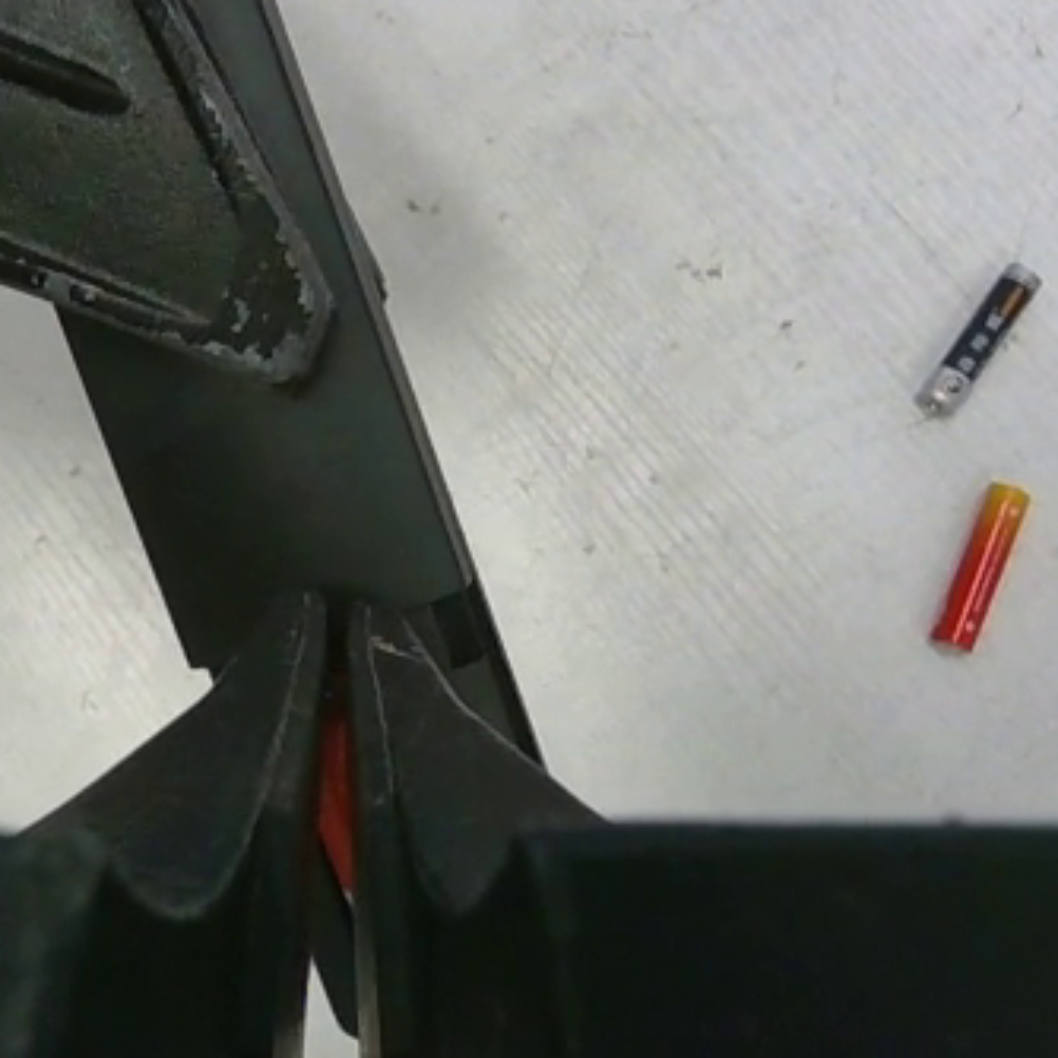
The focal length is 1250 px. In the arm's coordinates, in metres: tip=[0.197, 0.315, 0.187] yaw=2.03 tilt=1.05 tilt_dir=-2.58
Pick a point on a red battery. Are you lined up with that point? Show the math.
Red battery: pixel (1002, 517)
Spot straight below the gripper: (458, 669)
Error right in the picture ≈ 0.137 m
Error up in the picture ≈ 0.037 m
Picture right, in the arm's axes = (cos(yaw), sin(yaw)) = (cos(2.03), sin(2.03)) = (-0.443, 0.896)
Picture up, in the arm's axes = (-sin(yaw), cos(yaw)) = (-0.896, -0.443)
Move = error right × picture right + error up × picture up = 0.137 × (-0.443, 0.896) + 0.037 × (-0.896, -0.443) = (-0.094, 0.106) m
Target = tip + move = (0.197, 0.315) + (-0.094, 0.106) = (0.103, 0.421) m
Distance to move = √((-0.094)² + 0.106²) = 0.142 m
Lined up (within 0.02 m)? 0.142 ≥ 0.02, so no
